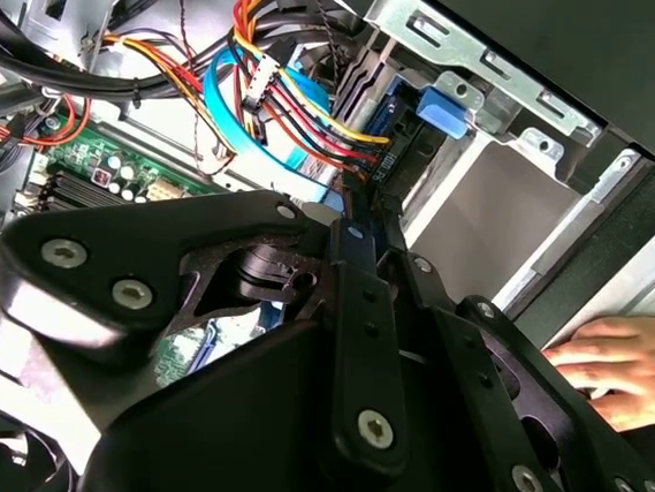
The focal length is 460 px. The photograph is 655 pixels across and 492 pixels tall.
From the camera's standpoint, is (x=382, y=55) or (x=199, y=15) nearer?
(x=382, y=55)

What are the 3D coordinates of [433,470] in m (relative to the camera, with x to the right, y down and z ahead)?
(0.017, 0.035, 0.072)

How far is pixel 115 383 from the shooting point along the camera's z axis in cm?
6.8

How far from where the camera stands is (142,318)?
0.220 ft

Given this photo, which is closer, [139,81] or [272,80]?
[272,80]

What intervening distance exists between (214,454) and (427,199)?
0.422 ft

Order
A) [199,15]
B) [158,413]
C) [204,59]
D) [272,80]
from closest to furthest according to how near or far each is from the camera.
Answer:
[158,413] → [272,80] → [204,59] → [199,15]

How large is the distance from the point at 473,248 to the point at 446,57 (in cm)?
13.1

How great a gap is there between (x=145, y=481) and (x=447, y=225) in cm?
25.5

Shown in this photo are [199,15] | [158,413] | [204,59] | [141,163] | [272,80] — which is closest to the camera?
[158,413]

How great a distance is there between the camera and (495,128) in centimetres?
15.6

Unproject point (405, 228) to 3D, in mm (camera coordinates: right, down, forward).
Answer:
(30, -7, 175)

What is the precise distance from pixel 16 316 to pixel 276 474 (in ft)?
0.145

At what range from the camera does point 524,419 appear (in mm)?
103

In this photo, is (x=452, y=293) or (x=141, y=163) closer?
(x=452, y=293)

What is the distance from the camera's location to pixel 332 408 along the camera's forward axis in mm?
66

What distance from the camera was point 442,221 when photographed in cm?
29.6

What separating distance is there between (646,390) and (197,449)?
16.10 inches

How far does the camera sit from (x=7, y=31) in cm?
17.5

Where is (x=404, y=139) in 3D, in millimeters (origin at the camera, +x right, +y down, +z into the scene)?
(27, -37, 157)

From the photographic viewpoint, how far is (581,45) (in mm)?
126

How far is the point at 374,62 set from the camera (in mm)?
200

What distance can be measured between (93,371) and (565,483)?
0.086m
